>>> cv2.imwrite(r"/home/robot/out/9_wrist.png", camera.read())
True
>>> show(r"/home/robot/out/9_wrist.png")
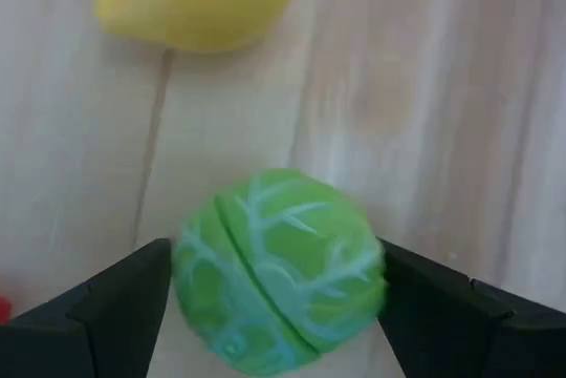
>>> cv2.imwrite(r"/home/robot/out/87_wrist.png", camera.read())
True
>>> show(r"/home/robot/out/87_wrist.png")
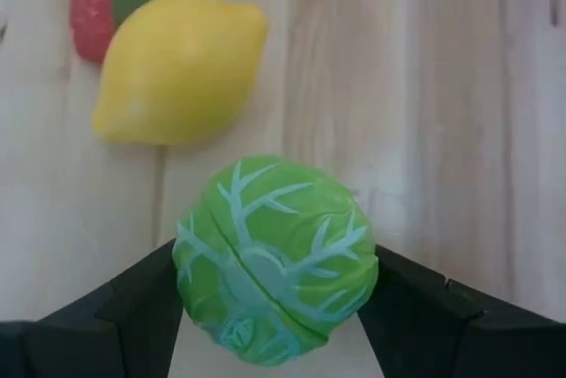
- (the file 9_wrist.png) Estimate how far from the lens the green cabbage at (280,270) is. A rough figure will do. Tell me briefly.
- From the lens, the green cabbage at (280,270) is about 3 inches away.
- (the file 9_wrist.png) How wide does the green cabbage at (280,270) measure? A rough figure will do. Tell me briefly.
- Measured across, the green cabbage at (280,270) comes to 2 inches.
